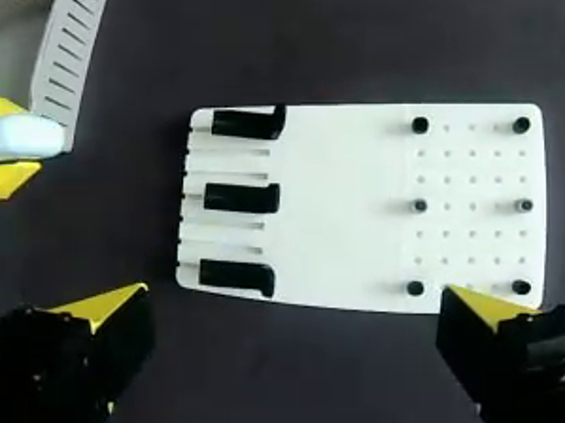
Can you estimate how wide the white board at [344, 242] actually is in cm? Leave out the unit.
15.6
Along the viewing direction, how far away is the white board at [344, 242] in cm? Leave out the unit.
29.5
